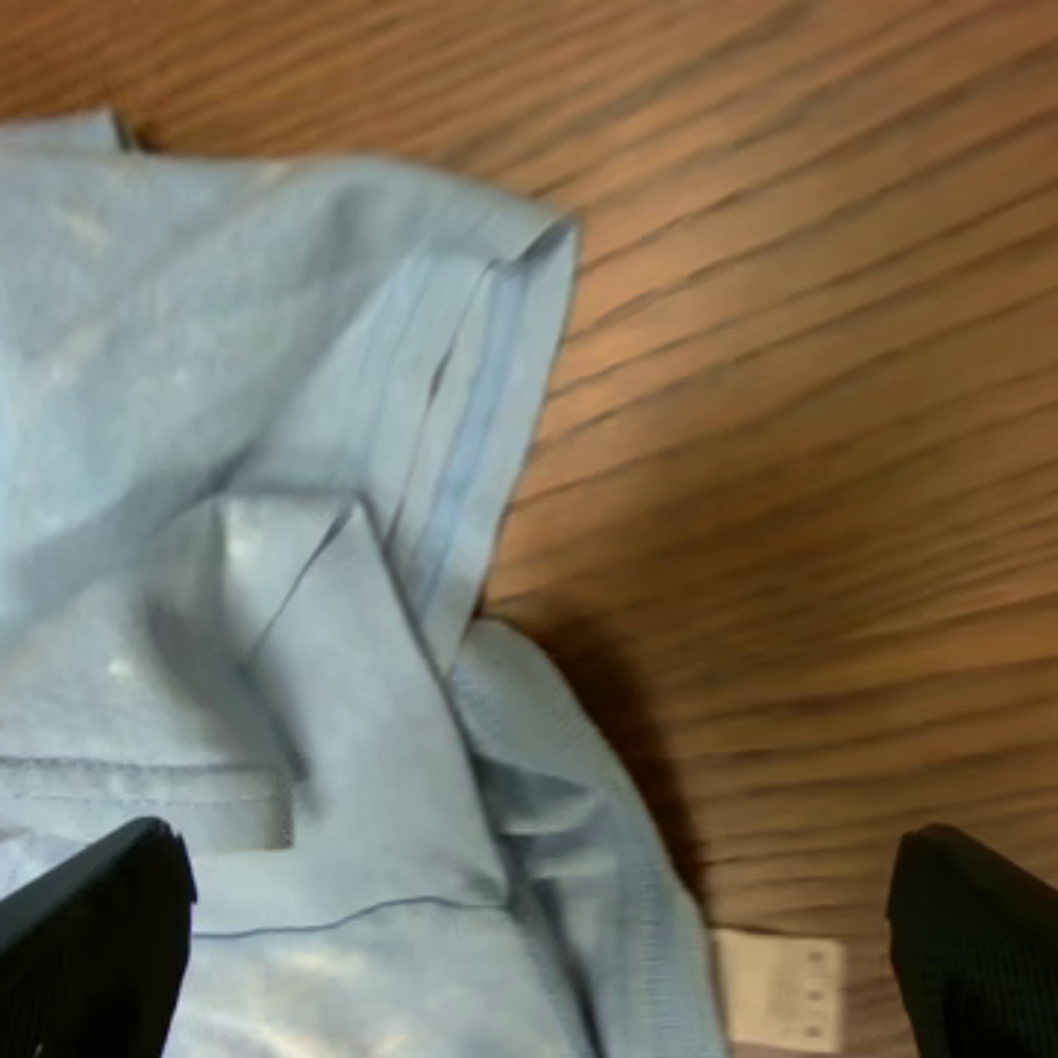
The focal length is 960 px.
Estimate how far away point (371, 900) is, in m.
0.198
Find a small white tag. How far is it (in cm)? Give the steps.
Location: (783, 985)
Opposite edges: (721, 993), (844, 993)
Apparent size = 844 - 721 = 123 px
Real size: about 2.6 cm
Depth = focal length * real size / apparent size = 960 * 2.6 / 123 = 20.3 cm
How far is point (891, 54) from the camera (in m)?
0.176
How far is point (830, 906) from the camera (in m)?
0.199
